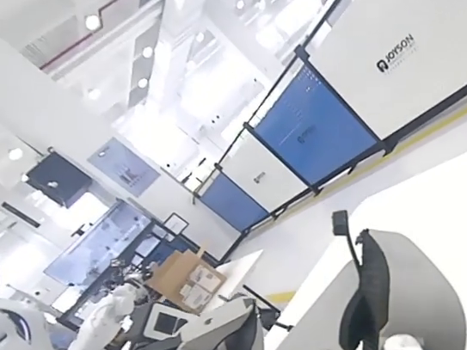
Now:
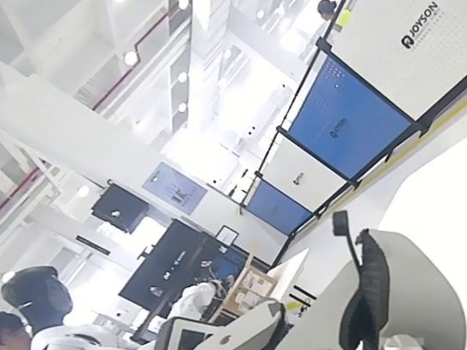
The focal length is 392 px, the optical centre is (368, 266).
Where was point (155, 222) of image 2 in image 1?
[97, 199]
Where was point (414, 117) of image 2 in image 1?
[381, 137]
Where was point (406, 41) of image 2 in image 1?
[381, 65]
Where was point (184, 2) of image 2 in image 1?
out of view
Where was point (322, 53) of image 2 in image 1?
[299, 60]
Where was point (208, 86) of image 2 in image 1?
[174, 66]
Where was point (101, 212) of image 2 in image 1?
[35, 180]
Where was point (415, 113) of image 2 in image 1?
[382, 133]
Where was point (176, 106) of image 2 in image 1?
[136, 80]
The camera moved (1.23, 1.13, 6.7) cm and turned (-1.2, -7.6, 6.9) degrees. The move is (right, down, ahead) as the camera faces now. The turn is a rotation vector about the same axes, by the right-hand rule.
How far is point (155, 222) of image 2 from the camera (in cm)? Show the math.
Same point in image 1: (97, 199)
Lens distortion: too large to triangulate
Depth: about 519.9 cm
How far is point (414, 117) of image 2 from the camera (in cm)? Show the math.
Same point in image 1: (381, 137)
Lens distortion: small
Without the rotation = (381, 137) rotated by (1.2, 7.6, -6.9) degrees = (417, 123)
Shift in y = 123 - 117 = 6 px, too small to triangulate
Depth: about 315.1 cm
